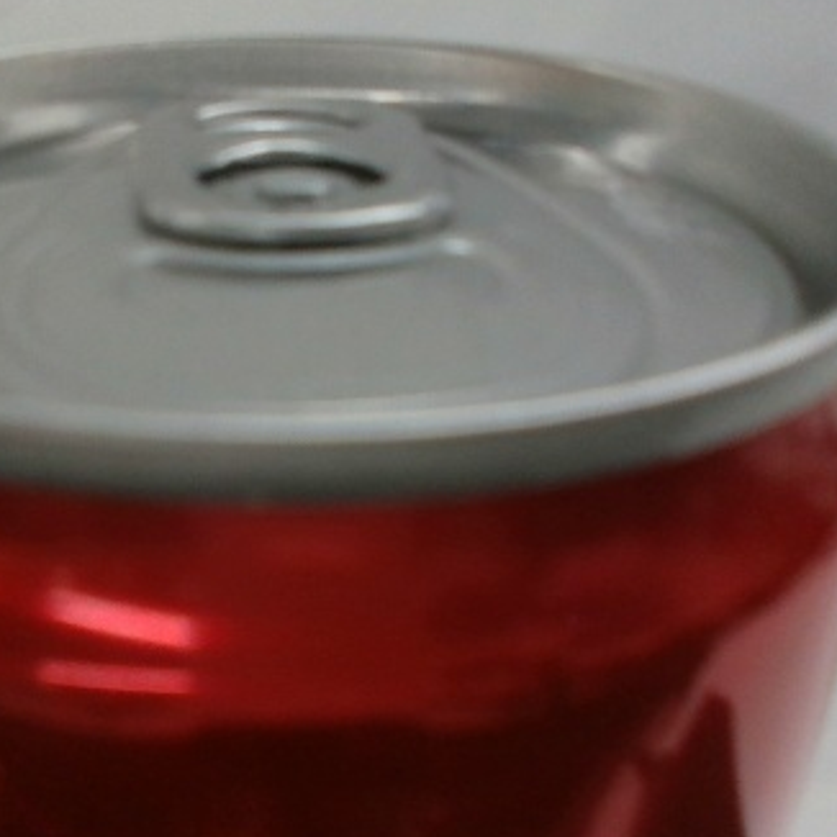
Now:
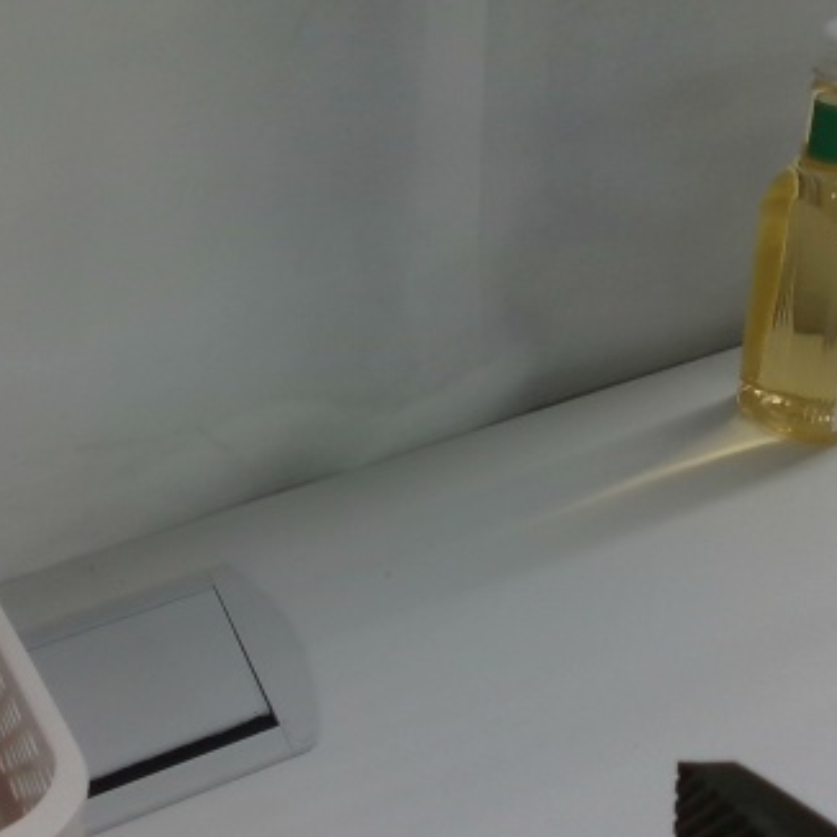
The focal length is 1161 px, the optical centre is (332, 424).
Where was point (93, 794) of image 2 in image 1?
out of view
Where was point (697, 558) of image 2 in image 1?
out of view
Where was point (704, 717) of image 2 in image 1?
out of view
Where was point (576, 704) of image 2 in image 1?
out of view
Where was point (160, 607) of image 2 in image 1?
out of view
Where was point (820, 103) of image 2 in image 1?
out of view
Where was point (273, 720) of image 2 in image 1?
out of view
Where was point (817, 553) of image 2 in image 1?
out of view
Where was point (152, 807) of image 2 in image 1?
out of view
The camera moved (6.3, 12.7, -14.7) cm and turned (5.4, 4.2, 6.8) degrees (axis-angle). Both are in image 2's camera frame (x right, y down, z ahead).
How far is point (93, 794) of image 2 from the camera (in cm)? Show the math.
Match in image 1: out of view, so can't triangulate
Estimated depth ≈ 46.0 cm
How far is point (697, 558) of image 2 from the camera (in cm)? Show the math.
Match in image 1: out of view, so can't triangulate
Estimated depth ≈ 53.1 cm
